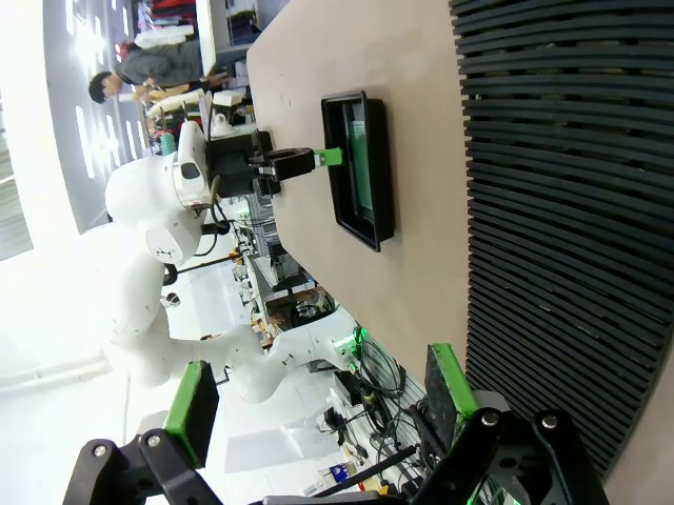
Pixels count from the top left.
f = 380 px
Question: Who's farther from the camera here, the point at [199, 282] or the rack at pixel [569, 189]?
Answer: The point at [199, 282] is further away.

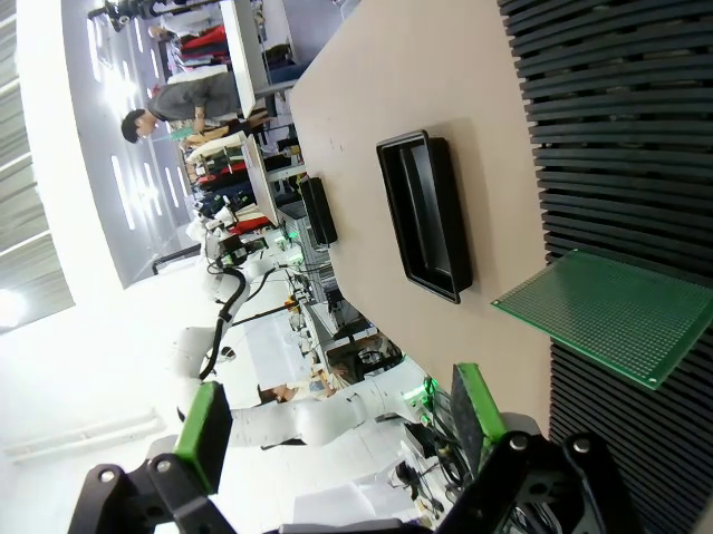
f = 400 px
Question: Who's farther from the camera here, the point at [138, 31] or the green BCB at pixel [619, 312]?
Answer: The point at [138, 31] is further away.

